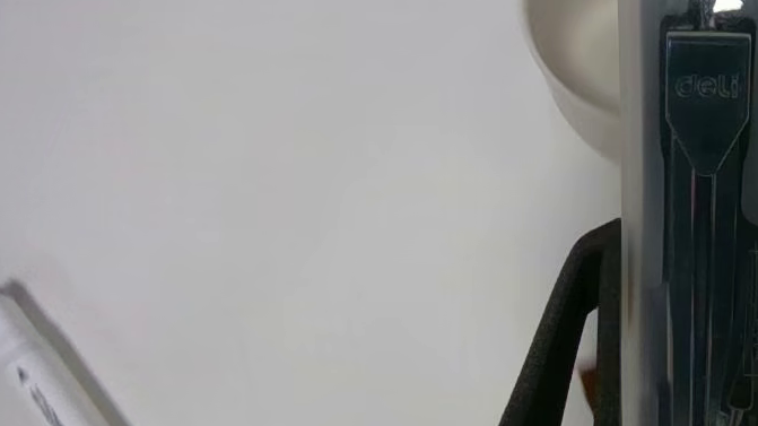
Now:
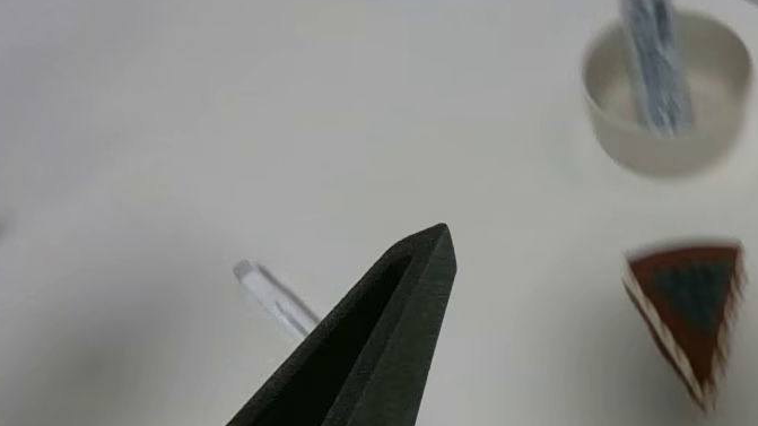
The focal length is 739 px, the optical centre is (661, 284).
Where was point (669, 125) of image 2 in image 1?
hidden
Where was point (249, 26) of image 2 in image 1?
out of view
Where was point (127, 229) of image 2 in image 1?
out of view
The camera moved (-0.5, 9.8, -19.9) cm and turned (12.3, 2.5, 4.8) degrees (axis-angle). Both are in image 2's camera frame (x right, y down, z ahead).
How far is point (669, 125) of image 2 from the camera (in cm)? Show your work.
Same point in image 1: hidden, so can't triangulate
Depth: about 52.6 cm
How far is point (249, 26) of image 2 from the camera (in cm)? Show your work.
Same point in image 1: out of view, so can't triangulate
Depth: about 61.0 cm
